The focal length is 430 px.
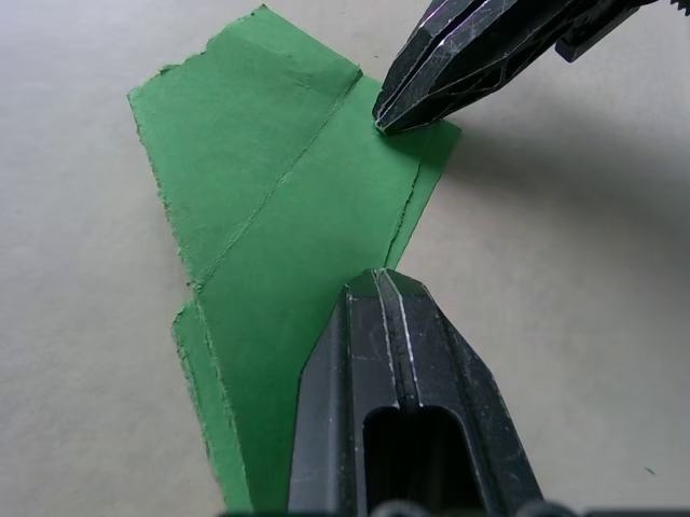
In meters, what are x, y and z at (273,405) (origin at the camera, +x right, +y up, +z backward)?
(-0.013, -0.028, -0.079)

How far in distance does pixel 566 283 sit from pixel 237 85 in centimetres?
11.1

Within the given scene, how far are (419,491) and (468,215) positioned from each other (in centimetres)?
8.7

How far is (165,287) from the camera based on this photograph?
93mm

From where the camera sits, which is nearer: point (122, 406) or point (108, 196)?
point (122, 406)

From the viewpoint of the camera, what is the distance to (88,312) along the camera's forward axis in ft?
0.299

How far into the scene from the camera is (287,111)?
0.389 feet

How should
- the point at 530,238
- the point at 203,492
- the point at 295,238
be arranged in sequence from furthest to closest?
the point at 530,238 > the point at 295,238 > the point at 203,492

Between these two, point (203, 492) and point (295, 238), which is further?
point (295, 238)

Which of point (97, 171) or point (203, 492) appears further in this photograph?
point (97, 171)

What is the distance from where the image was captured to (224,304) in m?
0.086

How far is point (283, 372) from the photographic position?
82 mm

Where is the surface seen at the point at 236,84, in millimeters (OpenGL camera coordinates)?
(-30, 48, -118)

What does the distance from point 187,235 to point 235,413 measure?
0.129 feet

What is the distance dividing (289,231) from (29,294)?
58 mm

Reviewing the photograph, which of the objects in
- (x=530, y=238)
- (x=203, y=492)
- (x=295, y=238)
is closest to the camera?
(x=203, y=492)

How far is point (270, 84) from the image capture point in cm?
12.2

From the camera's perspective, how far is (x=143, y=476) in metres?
0.078

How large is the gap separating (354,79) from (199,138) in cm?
5.7

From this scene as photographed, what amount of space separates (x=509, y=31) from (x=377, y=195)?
0.054 meters

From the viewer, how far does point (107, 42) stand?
128 mm

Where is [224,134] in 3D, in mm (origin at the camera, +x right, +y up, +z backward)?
(-30, 31, -107)

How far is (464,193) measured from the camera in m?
0.131
